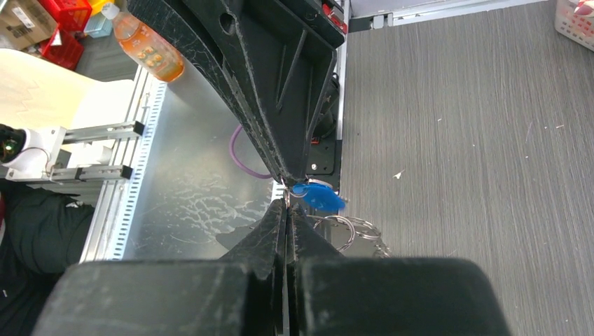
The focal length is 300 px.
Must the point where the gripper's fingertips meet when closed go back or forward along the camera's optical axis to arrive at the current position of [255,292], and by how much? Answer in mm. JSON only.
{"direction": "back", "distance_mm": 104}

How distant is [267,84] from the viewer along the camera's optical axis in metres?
0.146

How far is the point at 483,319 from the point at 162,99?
2.765ft

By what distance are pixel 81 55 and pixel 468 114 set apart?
9.619 feet

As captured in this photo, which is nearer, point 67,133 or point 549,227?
point 549,227

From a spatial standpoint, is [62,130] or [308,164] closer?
[308,164]

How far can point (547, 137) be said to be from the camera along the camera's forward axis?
45.7cm

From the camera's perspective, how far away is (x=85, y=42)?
2.495 m

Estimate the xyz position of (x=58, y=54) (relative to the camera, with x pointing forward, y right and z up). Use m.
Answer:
(2.326, -1.824, 0.908)

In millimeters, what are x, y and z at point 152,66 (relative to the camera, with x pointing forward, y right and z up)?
(714, -334, 249)

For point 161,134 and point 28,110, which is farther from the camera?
point 28,110

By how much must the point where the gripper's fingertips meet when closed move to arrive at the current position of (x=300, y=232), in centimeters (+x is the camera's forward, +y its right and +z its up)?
(-4.9, 0.5, -0.2)

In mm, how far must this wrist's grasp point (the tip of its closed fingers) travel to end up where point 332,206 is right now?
42

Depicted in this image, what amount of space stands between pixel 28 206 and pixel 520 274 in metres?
1.056

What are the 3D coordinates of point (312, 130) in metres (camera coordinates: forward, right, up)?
(0.162, 0.010, 0.022)

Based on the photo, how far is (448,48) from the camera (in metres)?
0.558

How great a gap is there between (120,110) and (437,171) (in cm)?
136.1

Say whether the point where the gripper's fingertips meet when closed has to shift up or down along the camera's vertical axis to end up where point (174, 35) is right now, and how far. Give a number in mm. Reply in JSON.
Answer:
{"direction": "up", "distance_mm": 85}

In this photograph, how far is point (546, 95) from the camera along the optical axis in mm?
476

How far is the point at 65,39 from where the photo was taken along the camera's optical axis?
2.374m

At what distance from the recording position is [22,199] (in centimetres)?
77.8

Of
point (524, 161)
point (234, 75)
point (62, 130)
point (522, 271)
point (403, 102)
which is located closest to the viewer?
point (234, 75)

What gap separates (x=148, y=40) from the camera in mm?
664

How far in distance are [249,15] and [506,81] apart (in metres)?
0.529

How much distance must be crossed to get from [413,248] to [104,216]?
0.676 meters

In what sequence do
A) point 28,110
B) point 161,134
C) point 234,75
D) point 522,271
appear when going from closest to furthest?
point 234,75, point 522,271, point 161,134, point 28,110

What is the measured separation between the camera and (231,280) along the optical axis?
35mm
